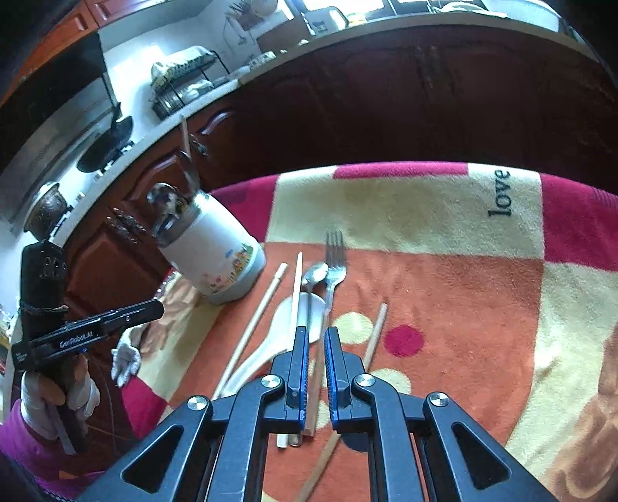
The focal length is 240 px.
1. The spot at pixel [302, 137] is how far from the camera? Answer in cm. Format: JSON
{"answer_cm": 98.4}
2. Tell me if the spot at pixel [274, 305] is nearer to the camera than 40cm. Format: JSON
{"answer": true}
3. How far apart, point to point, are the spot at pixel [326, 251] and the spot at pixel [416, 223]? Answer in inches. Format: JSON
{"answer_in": 4.2}
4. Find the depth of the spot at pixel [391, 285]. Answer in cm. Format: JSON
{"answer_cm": 21.5}
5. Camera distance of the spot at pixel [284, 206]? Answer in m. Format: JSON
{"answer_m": 0.322}
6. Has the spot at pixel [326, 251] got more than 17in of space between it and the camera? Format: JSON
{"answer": false}
